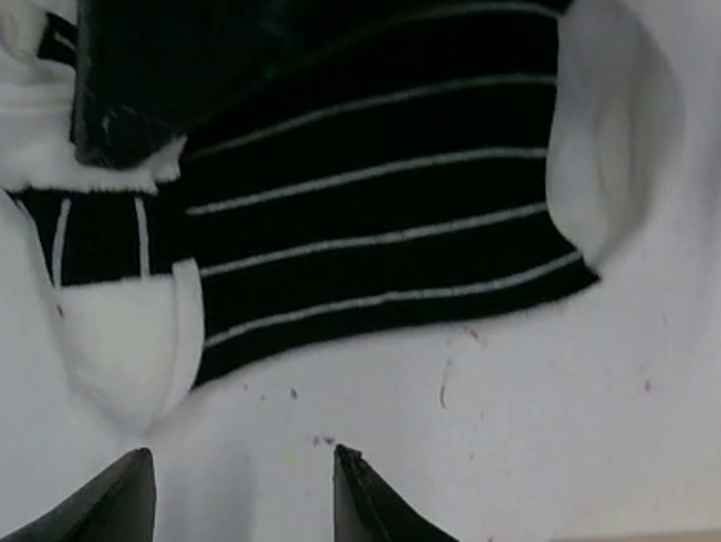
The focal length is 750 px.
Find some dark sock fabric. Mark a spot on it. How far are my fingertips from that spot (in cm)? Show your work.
Where the fingertips would meet: pixel (239, 468), depth ≈ 14.9 cm
Dark sock fabric: pixel (367, 199), depth ≈ 19.1 cm
Forward = object depth - fingertip depth = 19.1 - 14.9 = 4.2 cm
Right of the fingertips ≈ 3.1 cm
Down from the fingertips ≈ -6.4 cm
Total distance = sqrt(forward^2 + right^2 + down^2) = sqrt(4.2^2 + 3.1^2 + (-6.4)^2) = 8.3 cm
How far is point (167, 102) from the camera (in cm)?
15.2
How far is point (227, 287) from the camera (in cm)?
18.9
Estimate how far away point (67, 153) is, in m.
0.170
